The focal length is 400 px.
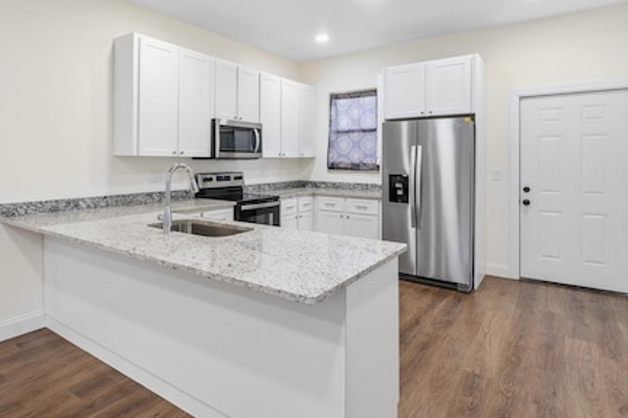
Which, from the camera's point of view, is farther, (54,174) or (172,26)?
(172,26)

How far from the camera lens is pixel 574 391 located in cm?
250

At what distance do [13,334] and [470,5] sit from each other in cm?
477

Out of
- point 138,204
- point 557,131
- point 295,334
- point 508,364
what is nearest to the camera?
point 295,334

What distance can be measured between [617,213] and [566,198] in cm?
41

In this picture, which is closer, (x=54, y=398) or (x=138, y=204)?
(x=54, y=398)

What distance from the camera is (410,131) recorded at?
4.37 metres

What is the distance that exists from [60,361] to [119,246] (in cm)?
120

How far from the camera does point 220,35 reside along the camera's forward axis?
4.44 metres

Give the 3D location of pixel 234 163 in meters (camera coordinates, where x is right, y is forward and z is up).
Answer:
(-1.00, 4.82, 0.57)

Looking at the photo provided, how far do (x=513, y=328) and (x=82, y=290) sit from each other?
10.6 feet

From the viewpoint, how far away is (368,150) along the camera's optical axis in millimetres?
5443

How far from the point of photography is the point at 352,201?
5020 millimetres

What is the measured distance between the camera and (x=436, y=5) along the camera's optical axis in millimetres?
3802

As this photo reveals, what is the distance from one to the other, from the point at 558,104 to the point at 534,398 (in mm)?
3123

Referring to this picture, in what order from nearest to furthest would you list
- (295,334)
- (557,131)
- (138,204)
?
(295,334), (138,204), (557,131)

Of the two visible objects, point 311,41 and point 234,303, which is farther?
point 311,41

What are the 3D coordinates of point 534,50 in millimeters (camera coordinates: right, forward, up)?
(2258, 4360, 1666)

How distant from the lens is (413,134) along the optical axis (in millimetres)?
4363

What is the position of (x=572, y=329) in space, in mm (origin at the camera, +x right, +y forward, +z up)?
(1946, 3375, -910)

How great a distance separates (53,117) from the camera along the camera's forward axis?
2.90 m

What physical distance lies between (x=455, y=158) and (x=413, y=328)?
5.98 ft

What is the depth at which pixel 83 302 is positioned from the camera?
2622 mm
